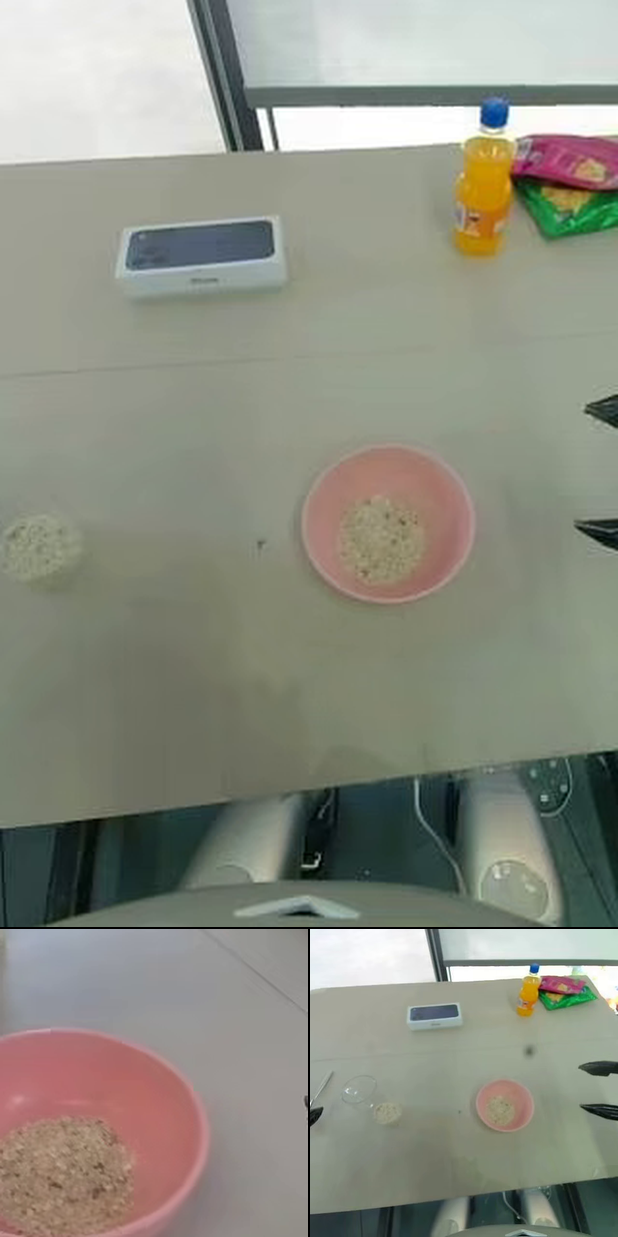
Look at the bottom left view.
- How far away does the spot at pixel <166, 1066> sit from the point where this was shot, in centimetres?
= 30.3
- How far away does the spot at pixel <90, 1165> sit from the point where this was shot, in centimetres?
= 29.9
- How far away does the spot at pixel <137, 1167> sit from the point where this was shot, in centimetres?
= 29.7
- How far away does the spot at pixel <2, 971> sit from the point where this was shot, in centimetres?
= 45.0
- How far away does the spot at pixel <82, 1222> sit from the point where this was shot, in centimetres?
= 27.1
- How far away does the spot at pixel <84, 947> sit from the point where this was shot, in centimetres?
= 48.9
